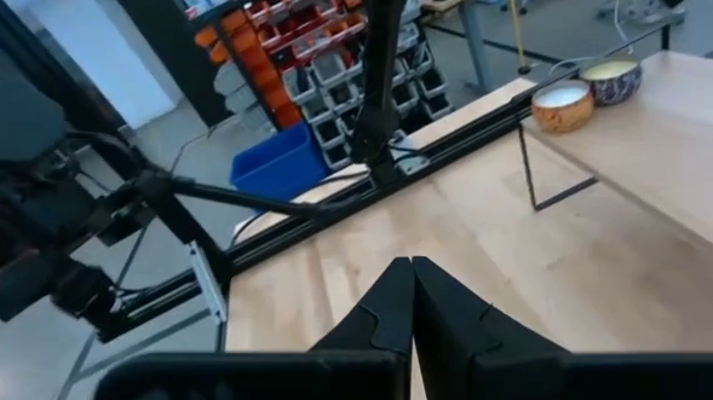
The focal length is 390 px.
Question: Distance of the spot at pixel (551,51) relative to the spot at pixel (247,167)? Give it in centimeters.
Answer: 232.0 cm.

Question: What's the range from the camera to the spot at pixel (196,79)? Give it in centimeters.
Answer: 424.3 cm.

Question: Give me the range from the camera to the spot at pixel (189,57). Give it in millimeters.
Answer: 4120 mm.

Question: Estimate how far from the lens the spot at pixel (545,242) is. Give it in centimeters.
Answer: 50.8 cm.

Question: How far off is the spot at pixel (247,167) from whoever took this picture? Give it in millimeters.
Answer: 2539 mm.

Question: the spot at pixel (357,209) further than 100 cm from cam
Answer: Nope.

